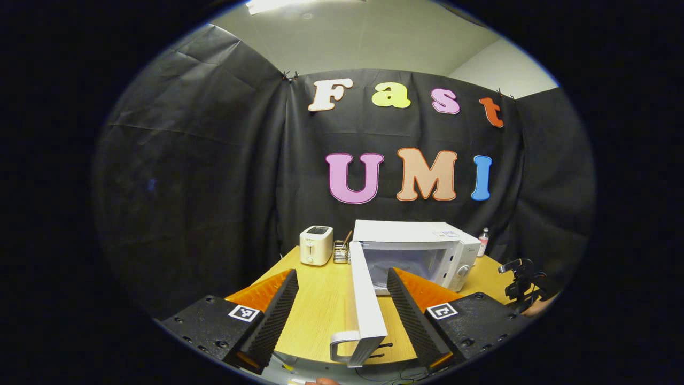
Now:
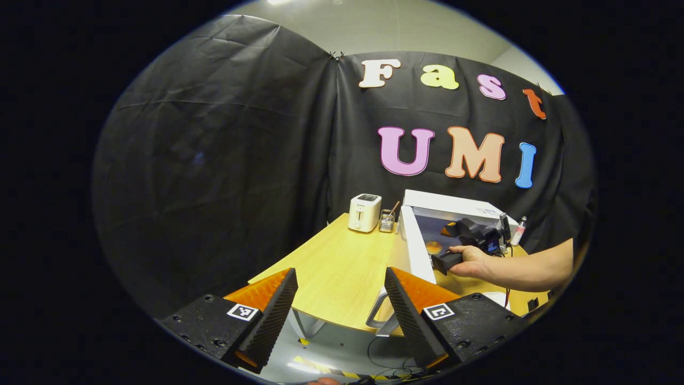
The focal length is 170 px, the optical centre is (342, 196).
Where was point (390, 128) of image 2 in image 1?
[338, 155]
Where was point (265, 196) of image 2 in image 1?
[209, 233]
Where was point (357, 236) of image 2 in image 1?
[310, 269]
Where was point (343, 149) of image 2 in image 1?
[290, 179]
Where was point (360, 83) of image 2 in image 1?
[309, 106]
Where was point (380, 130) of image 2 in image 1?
[328, 157]
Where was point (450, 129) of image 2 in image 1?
[400, 151]
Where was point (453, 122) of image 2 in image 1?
[403, 143]
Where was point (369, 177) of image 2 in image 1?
[319, 208]
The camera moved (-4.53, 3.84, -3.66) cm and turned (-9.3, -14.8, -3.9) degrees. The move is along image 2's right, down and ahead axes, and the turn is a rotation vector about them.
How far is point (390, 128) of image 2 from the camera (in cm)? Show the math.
Match in image 1: (338, 155)
Lens distortion: too large to triangulate
Estimated depth: about 83.0 cm
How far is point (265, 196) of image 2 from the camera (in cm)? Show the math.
Match in image 1: (209, 233)
Lens distortion: too large to triangulate
Estimated depth: about 64.6 cm
